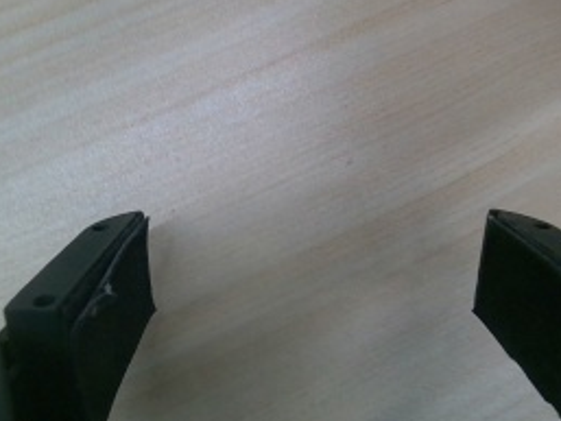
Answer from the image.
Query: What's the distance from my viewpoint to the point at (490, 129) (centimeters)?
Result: 12.9 centimeters
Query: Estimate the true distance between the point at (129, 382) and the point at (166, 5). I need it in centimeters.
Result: 9.1 centimeters
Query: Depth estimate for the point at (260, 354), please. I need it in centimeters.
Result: 11.5 centimeters
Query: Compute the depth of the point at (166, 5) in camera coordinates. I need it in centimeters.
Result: 11.5 centimeters
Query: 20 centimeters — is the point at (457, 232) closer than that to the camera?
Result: yes
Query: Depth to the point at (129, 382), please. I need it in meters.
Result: 0.110 meters
